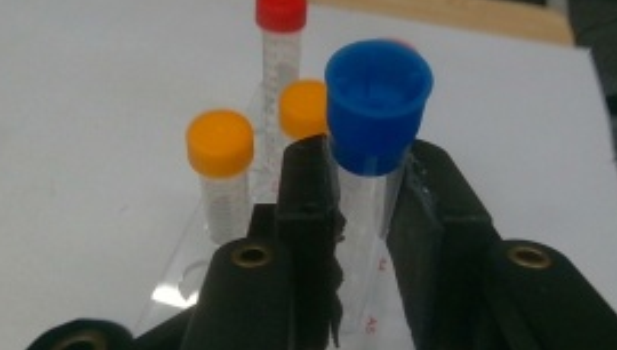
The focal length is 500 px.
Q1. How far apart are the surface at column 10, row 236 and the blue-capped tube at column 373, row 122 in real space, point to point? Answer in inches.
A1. The distance separating the surface at column 10, row 236 and the blue-capped tube at column 373, row 122 is roughly 10.5 in.

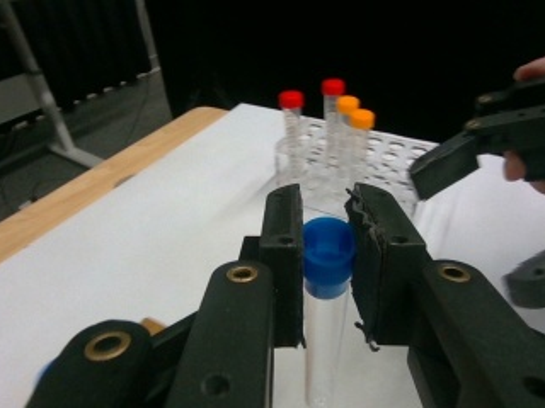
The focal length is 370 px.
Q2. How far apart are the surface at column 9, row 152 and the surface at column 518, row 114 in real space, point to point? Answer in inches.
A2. The distance separating the surface at column 9, row 152 and the surface at column 518, row 114 is roughly 84.5 in.

